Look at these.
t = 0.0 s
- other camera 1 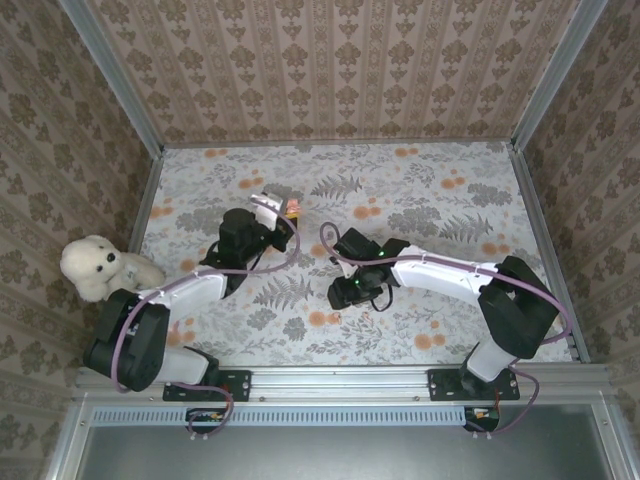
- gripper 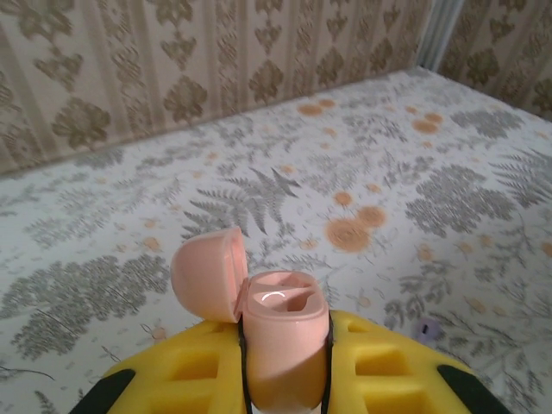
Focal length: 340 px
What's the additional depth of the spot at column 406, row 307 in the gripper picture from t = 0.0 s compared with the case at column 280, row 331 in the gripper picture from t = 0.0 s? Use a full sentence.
The range offset of the spot at column 406, row 307 in the gripper picture from t = 0.0 s beyond the case at column 280, row 331 in the gripper picture from t = 0.0 s is 218 mm.
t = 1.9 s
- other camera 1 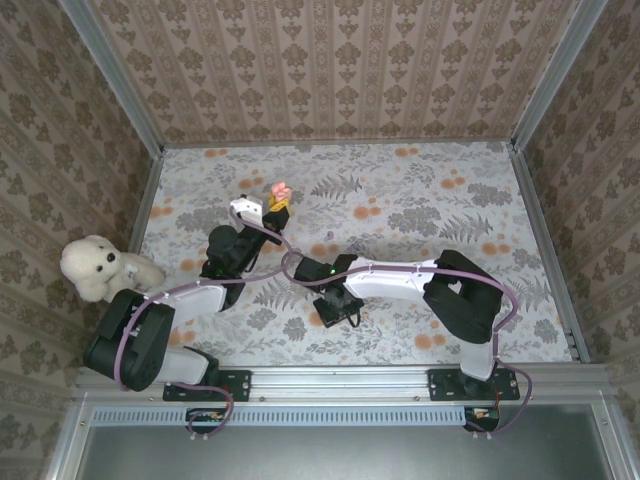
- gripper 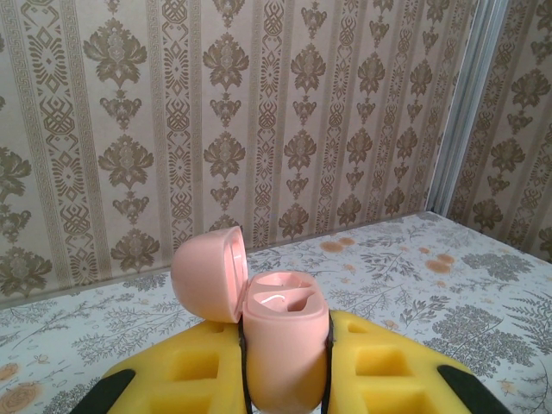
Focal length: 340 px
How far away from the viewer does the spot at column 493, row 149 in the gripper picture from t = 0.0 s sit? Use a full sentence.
The depth of the spot at column 493, row 149 in the gripper picture from t = 0.0 s is 488 mm.
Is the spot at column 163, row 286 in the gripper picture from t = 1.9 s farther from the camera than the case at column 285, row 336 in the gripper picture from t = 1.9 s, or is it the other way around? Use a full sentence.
For the spot at column 163, row 286 in the gripper picture from t = 1.9 s versus the case at column 285, row 336 in the gripper picture from t = 1.9 s, the deeper object is the spot at column 163, row 286 in the gripper picture from t = 1.9 s.
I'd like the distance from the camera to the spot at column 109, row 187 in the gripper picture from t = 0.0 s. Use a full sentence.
The spot at column 109, row 187 in the gripper picture from t = 0.0 s has a depth from the camera of 375 mm.
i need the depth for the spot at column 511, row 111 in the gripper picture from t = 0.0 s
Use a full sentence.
Measured from the camera, the spot at column 511, row 111 in the gripper picture from t = 0.0 s is 585 mm away.
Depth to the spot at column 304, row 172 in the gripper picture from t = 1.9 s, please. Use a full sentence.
The spot at column 304, row 172 in the gripper picture from t = 1.9 s appears at a camera distance of 616 mm.
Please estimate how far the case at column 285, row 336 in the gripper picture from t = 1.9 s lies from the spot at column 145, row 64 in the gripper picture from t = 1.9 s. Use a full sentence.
The distance from the case at column 285, row 336 in the gripper picture from t = 1.9 s to the spot at column 145, row 64 in the gripper picture from t = 1.9 s is 443 mm.
